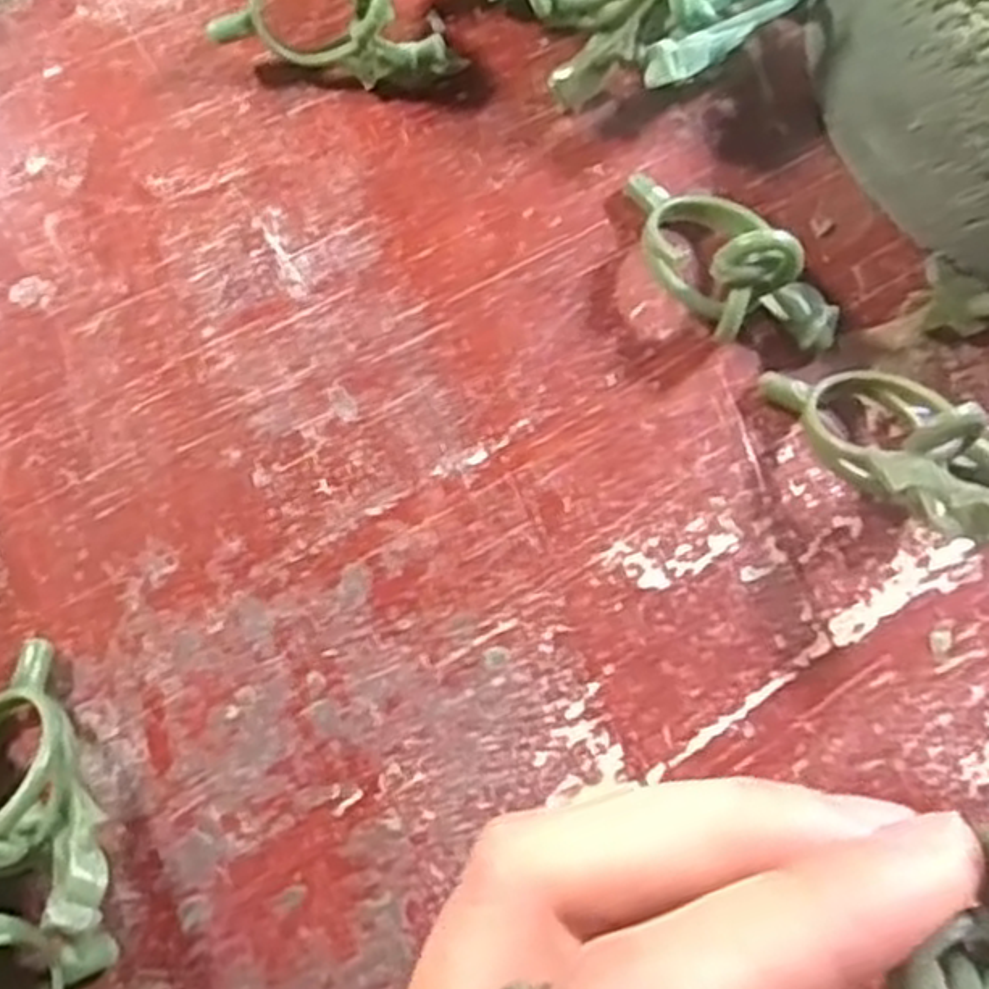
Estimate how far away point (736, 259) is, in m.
0.189
